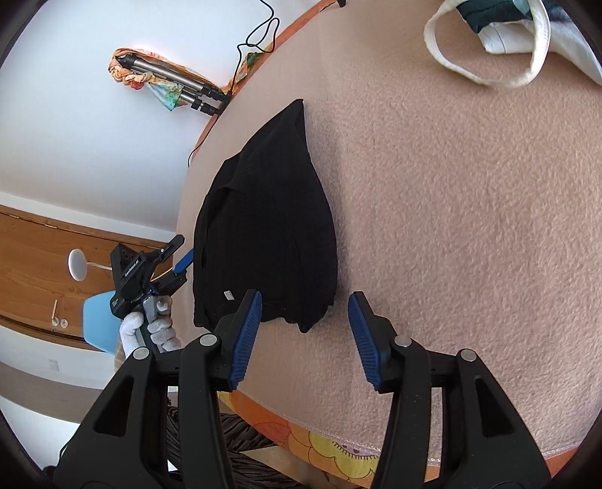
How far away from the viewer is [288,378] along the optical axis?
16.3 cm

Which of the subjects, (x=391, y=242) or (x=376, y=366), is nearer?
(x=376, y=366)

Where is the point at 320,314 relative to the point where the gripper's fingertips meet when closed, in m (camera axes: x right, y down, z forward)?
(0.011, 0.014, 0.018)

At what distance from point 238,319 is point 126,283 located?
0.29m

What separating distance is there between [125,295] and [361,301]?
34.8 centimetres

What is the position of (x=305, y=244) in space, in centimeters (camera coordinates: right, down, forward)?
(0.2, 0.5, 15.2)

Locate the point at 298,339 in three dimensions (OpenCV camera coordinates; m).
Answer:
(-0.003, 0.076, 0.163)

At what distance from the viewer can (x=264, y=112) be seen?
0.923 ft

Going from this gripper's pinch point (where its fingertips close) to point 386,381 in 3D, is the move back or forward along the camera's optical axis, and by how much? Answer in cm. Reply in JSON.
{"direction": "back", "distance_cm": 6.8}

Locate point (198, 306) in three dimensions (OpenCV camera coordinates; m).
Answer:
(-0.153, 0.100, 0.307)

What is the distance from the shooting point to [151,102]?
0.48m

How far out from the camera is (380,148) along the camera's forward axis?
0.14 meters

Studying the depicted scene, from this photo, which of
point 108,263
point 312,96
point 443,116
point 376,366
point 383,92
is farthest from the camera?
point 108,263

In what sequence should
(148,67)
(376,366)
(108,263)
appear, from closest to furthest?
(376,366)
(148,67)
(108,263)

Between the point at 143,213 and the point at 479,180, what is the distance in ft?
5.52

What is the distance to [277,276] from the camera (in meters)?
0.17

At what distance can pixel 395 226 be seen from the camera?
4.77 inches

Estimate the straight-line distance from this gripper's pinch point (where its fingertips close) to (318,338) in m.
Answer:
0.04

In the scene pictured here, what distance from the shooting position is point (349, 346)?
12.9 cm

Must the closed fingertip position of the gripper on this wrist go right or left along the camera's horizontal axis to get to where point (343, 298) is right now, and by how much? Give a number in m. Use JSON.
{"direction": "right", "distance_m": 0.024}

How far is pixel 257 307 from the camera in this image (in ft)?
0.35

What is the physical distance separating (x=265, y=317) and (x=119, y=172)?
3.533 feet

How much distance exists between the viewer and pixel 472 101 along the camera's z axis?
8.9 centimetres

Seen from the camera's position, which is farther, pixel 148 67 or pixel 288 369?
pixel 148 67

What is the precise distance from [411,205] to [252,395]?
0.23 metres

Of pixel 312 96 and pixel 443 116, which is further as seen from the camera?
pixel 312 96

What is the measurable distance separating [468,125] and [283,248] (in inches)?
5.87
